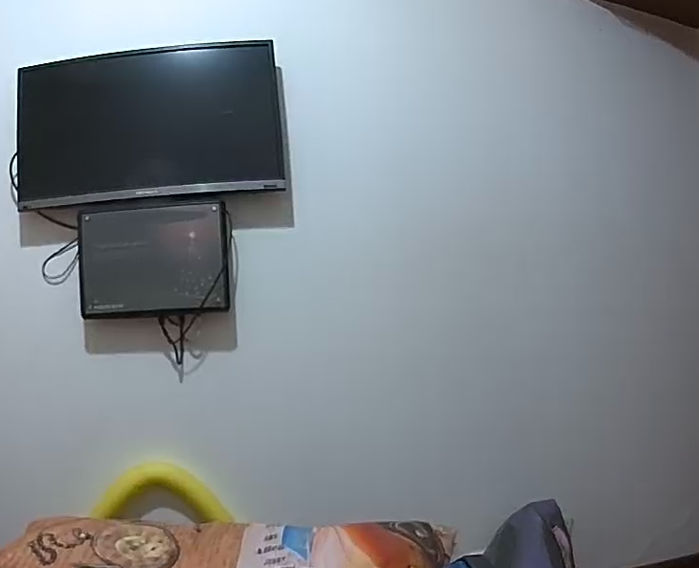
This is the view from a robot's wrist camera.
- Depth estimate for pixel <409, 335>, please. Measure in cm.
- 162.3cm
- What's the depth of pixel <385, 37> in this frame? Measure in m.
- 1.674m
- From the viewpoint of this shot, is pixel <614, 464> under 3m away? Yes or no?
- yes
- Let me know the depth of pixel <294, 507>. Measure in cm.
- 153.9cm
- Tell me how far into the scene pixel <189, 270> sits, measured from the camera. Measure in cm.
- 145.7cm
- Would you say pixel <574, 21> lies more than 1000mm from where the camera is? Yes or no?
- yes
